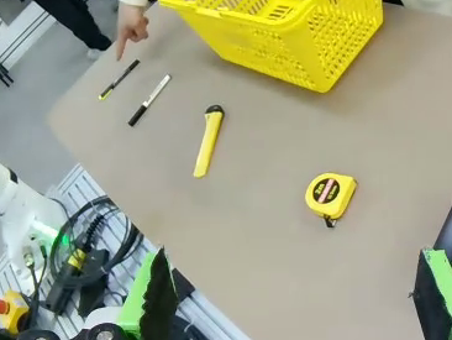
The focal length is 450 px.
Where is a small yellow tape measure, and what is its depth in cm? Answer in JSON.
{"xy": [329, 195], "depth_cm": 58.9}
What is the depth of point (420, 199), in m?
0.559
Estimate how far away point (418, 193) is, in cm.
56.6
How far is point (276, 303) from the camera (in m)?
0.573
